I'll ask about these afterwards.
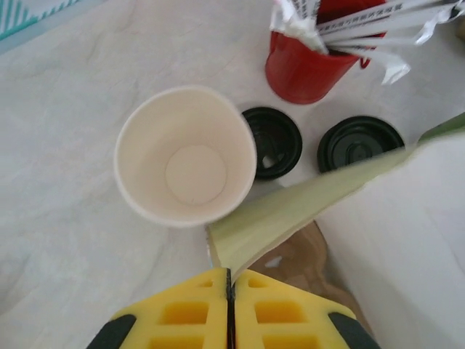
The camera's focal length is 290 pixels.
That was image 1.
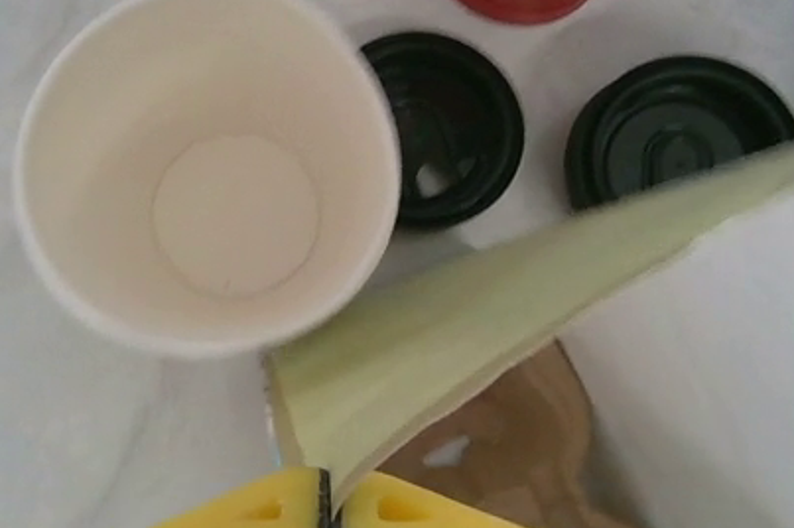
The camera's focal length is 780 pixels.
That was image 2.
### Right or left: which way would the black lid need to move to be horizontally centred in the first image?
left

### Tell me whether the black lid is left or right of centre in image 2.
right

